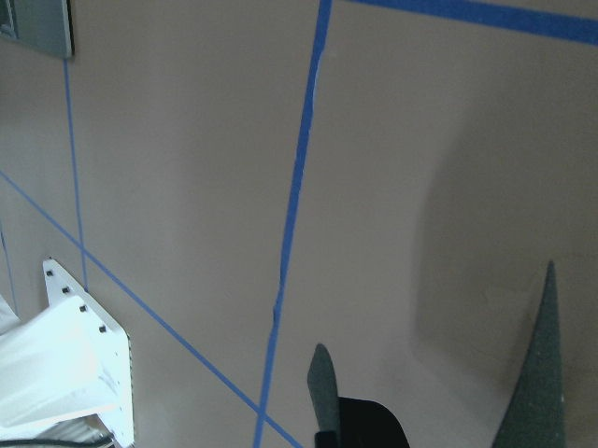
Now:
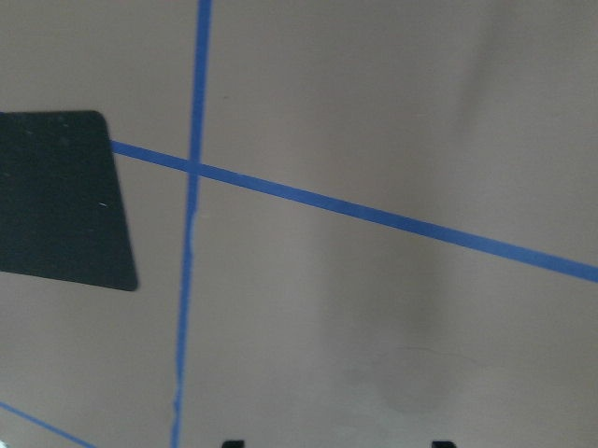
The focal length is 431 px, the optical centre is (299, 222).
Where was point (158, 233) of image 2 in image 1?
[280, 86]
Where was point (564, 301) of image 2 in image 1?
out of view
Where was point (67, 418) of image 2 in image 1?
[176, 316]
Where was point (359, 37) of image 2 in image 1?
out of view
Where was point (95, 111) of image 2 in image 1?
out of view
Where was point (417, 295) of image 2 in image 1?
out of view
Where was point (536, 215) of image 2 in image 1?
out of view
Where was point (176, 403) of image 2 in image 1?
[275, 309]
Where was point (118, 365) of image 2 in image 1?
[225, 257]
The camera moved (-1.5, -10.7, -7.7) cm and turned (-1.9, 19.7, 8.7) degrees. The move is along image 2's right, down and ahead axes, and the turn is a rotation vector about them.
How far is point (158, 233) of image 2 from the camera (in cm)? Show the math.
Same point in image 1: (280, 86)
Lens distortion: small
With the camera's turn undone = (280, 86) rotated by (1.9, -19.7, -8.7) degrees = (98, 74)
Parallax in y = 74 − 233 = -159 px
Pixels from centre = 74 − 222 = -148 px
Depth = (focal length × move down − pixels from centre × move ahead) ÷ parallax = (431 × (-10.7) − (-148) × (-7.7)) ÷ (-159) = (-4611.7 − 1139.6) ÷ (-159) = -5751.3 ÷ (-159) = 36.2 cm
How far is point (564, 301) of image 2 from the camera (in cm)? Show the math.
Same point in image 1: out of view, so can't triangulate
Depth ≈ 27.5 cm
